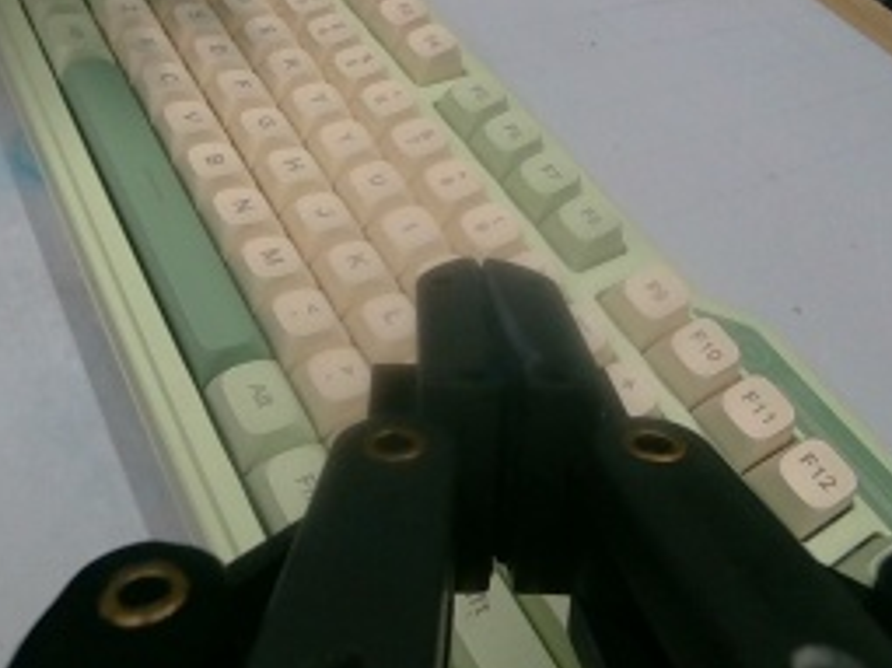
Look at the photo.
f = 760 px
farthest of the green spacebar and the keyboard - The keyboard
